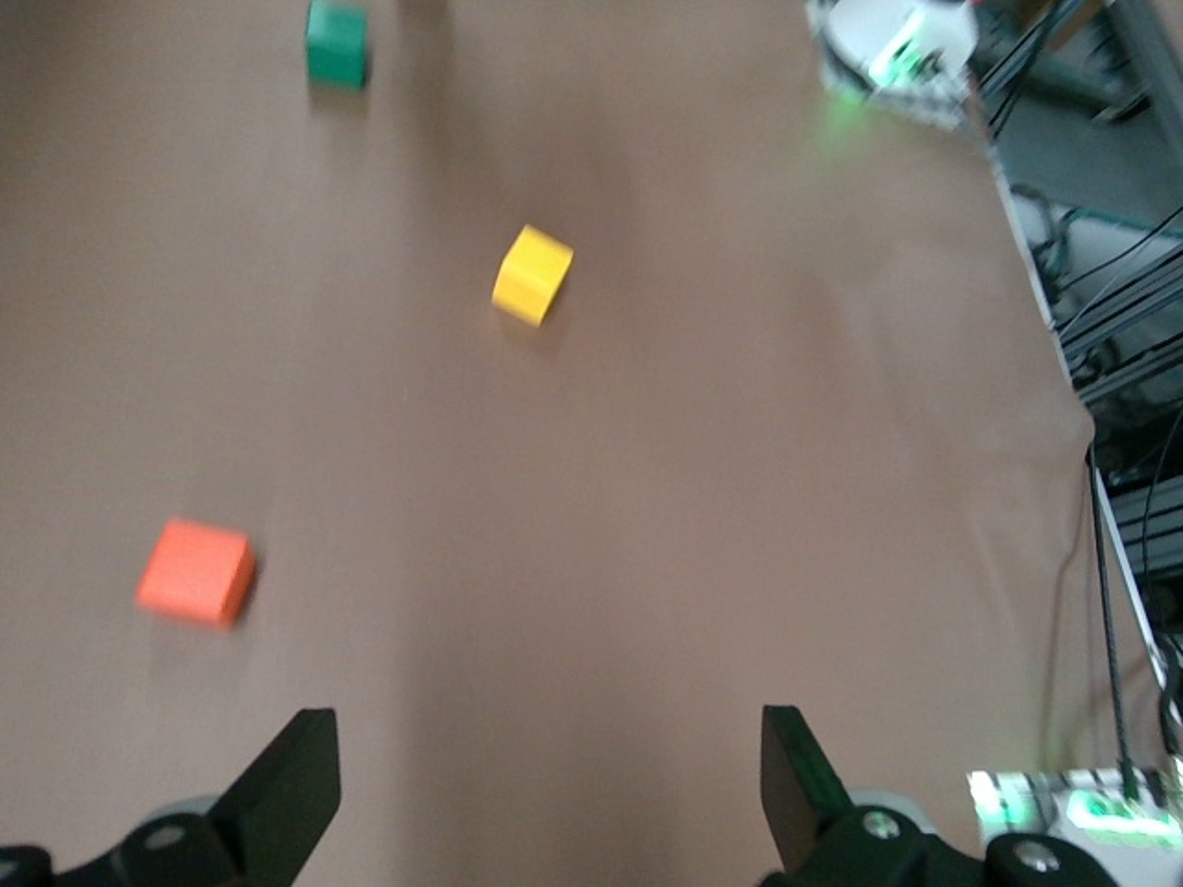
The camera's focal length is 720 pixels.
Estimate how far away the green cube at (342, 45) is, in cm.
63.2
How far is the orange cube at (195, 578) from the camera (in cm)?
44.2
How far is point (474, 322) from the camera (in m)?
0.64
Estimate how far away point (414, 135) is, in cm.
69.8
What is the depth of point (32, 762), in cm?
42.0
